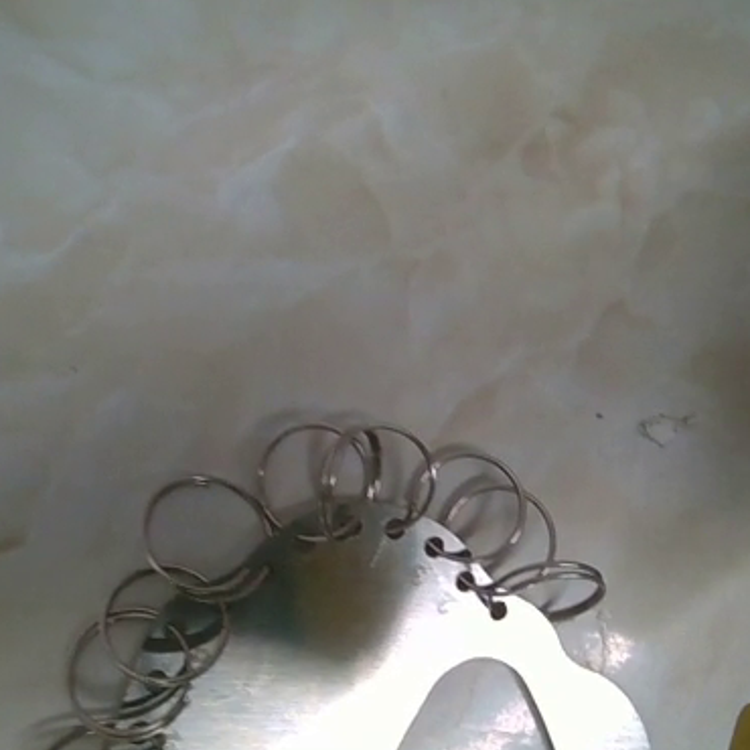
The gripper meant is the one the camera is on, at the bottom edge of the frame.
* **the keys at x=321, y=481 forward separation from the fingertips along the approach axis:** 7 cm
